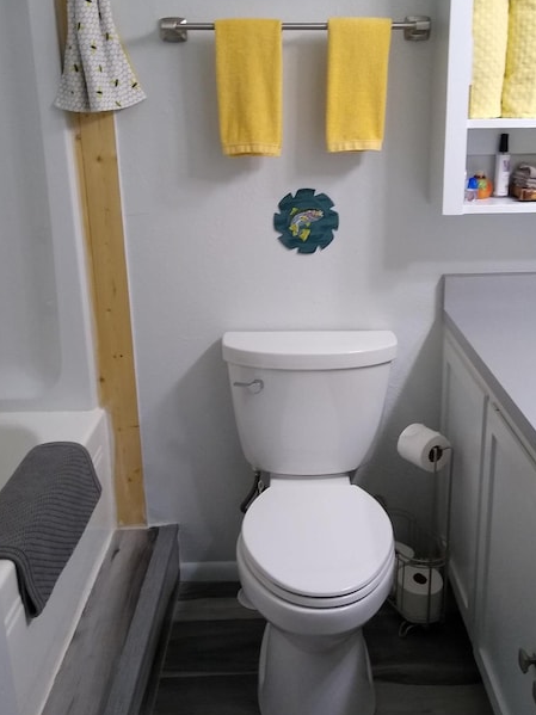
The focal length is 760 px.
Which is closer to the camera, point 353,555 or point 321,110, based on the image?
point 353,555

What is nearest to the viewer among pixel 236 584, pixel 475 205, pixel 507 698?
pixel 507 698

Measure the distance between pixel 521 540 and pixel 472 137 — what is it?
3.54 ft

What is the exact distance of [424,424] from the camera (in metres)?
2.25

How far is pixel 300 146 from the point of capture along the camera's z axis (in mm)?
2021

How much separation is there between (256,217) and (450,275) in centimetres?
57

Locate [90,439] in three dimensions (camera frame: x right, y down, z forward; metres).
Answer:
(-0.47, 0.22, 2.07)

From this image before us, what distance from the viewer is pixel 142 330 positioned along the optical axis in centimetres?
219

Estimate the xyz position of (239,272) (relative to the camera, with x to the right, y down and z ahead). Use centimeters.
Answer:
(-8, -24, 213)

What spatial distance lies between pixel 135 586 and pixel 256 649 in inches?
14.6

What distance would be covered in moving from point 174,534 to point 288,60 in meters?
1.39

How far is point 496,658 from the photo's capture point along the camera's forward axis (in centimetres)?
166

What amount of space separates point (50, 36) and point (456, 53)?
990 mm

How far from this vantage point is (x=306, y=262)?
2110 millimetres

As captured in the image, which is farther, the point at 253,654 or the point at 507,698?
the point at 253,654

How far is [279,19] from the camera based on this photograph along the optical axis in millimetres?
1890

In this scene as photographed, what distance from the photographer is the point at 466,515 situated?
190 centimetres

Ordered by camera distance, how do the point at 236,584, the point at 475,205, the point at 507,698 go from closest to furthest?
1. the point at 507,698
2. the point at 475,205
3. the point at 236,584

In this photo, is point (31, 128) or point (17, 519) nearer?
point (17, 519)

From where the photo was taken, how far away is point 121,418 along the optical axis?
2245 mm

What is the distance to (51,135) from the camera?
6.42ft

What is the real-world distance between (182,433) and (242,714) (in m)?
0.78

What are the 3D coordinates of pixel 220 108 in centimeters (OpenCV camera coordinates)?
(-12, -62, 190)
